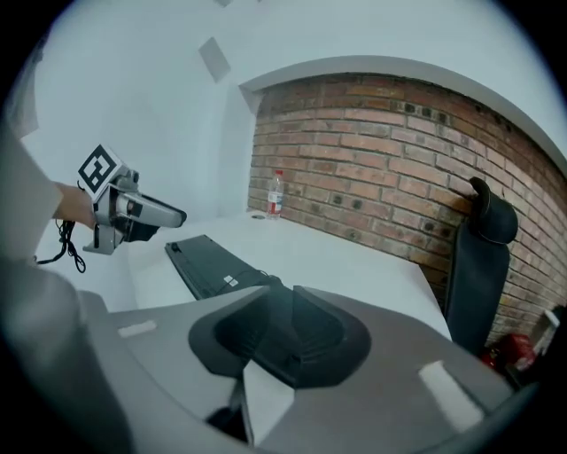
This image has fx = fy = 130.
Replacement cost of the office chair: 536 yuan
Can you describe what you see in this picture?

A white table stands by a brick wall with a long black keyboard and a plastic bottle on it, a black chair to the right, and a hand-held gripper with a square black-and-white marker on the left.

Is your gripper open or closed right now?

Closed or nearly closed

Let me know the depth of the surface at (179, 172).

About 486 millimeters.

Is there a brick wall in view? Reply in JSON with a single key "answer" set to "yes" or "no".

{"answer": "yes"}

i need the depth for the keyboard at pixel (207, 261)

About 256 millimeters.

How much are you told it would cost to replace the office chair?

Replacing the office chair would cost 536 yuan.

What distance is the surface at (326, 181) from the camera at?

About 521 millimeters.

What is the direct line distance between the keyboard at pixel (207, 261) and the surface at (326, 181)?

About 493 millimeters.

